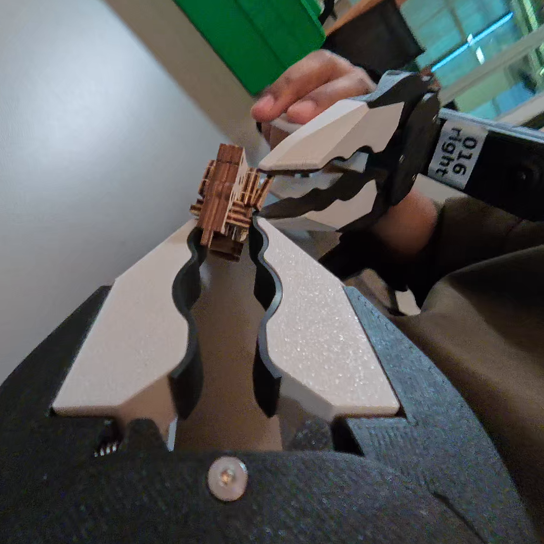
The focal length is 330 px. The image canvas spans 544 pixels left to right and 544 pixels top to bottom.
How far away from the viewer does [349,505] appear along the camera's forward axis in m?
0.051

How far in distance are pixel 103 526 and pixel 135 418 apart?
1.9cm

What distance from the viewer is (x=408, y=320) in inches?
11.95

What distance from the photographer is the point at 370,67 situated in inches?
80.92

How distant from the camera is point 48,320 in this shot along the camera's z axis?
11.7 centimetres

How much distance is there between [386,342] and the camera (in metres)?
0.082

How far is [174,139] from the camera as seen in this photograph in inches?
9.01

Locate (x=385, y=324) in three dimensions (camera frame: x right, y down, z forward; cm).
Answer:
(2.7, 1.2, 8.7)

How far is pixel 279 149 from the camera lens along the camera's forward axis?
143 mm

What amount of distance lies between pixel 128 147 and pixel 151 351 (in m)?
0.159

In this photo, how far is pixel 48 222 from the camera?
131mm

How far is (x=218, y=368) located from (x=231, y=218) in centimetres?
9.3

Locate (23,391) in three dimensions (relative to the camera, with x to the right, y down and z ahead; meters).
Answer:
(-0.050, 0.024, 0.062)

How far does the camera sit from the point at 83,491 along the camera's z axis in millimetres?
48

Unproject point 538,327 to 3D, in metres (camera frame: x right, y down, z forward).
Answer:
(0.187, 0.038, 0.267)
